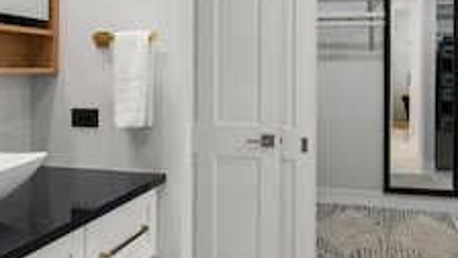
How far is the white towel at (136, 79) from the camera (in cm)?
188.0
